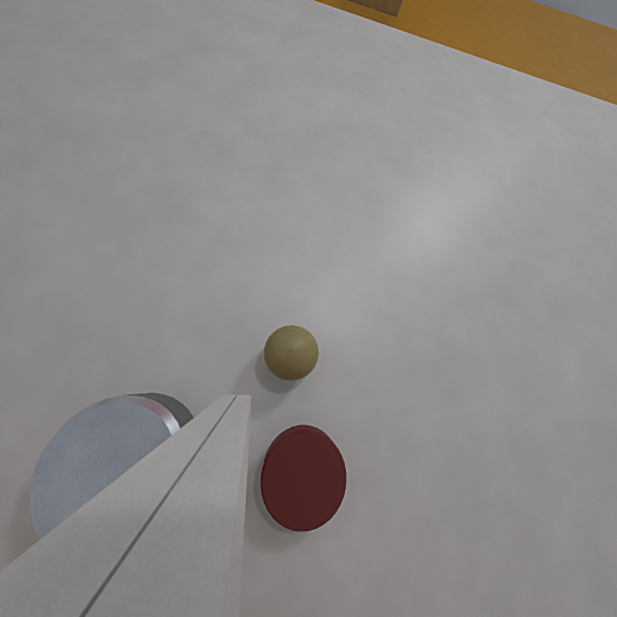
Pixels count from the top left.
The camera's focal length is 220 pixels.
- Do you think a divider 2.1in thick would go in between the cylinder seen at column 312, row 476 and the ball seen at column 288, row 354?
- no
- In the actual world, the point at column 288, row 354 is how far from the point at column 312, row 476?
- 3.4in
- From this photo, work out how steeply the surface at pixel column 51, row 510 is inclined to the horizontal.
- 0 degrees
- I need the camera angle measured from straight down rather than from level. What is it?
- 18 degrees
